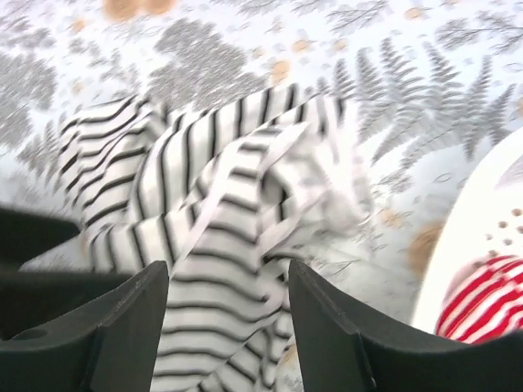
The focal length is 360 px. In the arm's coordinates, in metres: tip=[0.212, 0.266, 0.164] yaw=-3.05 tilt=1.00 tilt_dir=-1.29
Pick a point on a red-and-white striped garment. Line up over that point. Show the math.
Red-and-white striped garment: pixel (483, 310)
Going straight down, the gripper lands at: (272, 266)
Offset right in the image: about 0.128 m
Offset up in the image: about -0.027 m
Image right, in the arm's axes = (cos(yaw), sin(yaw)) = (cos(-3.05), sin(-3.05)) = (-0.996, -0.091)
Image up, in the arm's axes = (-sin(yaw), cos(yaw)) = (0.091, -0.996)
Move = offset right * image right + offset up * image up = 0.128 * (-0.996, -0.091) + (-0.027) * (0.091, -0.996) = (-0.130, 0.015) m
Target = tip + move = (0.212, 0.266) + (-0.130, 0.015) = (0.082, 0.281) m
Distance to move = sqrt((-0.130)^2 + 0.015^2) = 0.131 m
Lined up before the move (within 0.02 m)? 0.131 >= 0.02, so no
